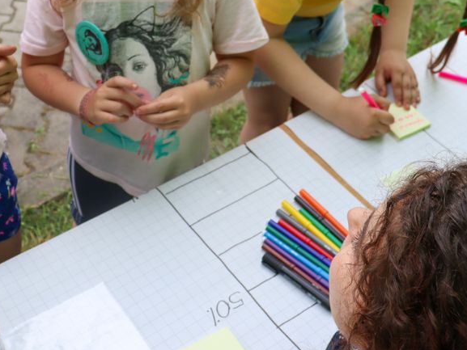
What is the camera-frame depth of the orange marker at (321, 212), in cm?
147.0
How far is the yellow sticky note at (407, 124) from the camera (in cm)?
177.7
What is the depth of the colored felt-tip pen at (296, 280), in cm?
136.4
